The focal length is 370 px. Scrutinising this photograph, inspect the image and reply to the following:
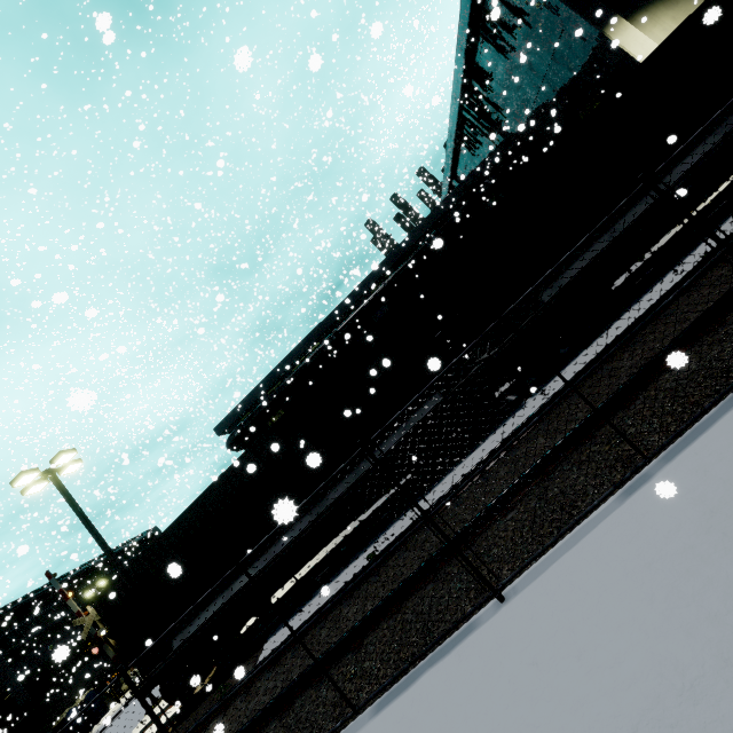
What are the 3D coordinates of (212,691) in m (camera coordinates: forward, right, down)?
(9.90, -4.16, 8.77)

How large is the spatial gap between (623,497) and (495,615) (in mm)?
1779

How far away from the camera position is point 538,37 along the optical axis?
19.3 metres

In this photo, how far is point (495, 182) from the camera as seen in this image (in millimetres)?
25391

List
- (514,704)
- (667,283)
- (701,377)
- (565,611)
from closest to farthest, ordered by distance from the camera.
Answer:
(514,704) < (565,611) < (701,377) < (667,283)

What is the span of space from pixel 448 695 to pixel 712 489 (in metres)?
2.90

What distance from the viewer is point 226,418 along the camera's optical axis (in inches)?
1113

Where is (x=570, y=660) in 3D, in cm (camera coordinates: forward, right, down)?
(270, 150, 216)

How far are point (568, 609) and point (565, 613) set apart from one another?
0.04 m

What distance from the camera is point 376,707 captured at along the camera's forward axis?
404 cm

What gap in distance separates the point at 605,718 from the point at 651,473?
2.32m

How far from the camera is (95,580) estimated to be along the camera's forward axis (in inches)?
1823

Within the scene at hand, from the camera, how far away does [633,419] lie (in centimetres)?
450

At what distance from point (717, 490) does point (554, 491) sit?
71.1 inches

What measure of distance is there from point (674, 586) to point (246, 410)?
2843 cm

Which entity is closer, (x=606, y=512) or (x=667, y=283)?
(x=606, y=512)

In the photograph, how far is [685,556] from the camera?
267 cm

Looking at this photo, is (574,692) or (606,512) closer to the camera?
(574,692)

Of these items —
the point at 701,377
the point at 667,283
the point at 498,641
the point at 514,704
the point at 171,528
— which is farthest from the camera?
the point at 171,528

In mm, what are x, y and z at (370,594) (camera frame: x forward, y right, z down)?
(6570, 72, 4096)

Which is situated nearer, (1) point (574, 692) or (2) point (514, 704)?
(1) point (574, 692)

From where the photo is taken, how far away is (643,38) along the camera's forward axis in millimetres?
15992

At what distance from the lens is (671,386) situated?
446 centimetres
